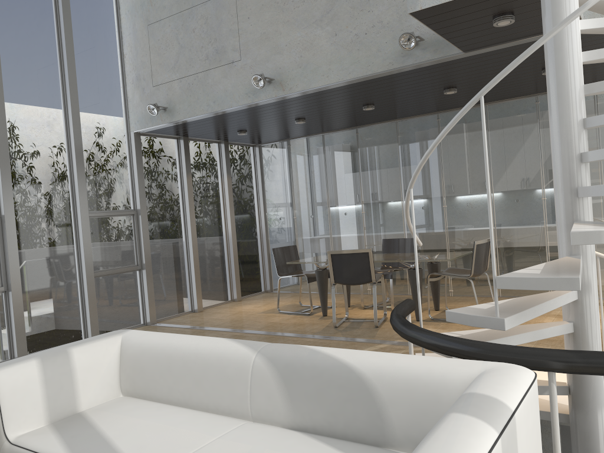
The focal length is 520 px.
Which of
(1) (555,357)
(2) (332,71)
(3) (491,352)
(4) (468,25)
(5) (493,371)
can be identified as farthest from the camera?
(2) (332,71)

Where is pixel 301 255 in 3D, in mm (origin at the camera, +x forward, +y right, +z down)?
(9088, -5, 507)

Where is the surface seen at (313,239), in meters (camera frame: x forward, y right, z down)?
(8.96, 0.20, 0.22)

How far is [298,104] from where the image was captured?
20.6 ft

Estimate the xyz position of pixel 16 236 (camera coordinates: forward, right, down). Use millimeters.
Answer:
(5816, -3171, 115)

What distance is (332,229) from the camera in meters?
8.77

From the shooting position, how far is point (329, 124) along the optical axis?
793 centimetres

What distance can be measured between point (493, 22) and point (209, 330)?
4.72 meters

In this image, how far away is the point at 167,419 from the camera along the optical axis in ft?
8.68

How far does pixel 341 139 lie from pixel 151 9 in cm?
342

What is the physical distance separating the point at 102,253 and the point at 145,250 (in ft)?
2.01

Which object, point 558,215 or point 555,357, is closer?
point 555,357

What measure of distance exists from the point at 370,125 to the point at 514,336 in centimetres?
573

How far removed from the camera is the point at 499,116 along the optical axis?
716cm

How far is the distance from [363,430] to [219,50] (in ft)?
16.9

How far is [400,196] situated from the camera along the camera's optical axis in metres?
8.05

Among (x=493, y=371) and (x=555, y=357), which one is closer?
(x=493, y=371)

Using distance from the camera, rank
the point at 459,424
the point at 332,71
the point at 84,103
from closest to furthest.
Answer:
1. the point at 459,424
2. the point at 332,71
3. the point at 84,103

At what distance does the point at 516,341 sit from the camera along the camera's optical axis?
9.65ft

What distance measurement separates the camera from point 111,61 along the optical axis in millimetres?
7101

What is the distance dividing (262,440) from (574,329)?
2002mm

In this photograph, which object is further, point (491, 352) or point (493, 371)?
point (491, 352)

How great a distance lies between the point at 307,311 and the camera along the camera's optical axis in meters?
7.38
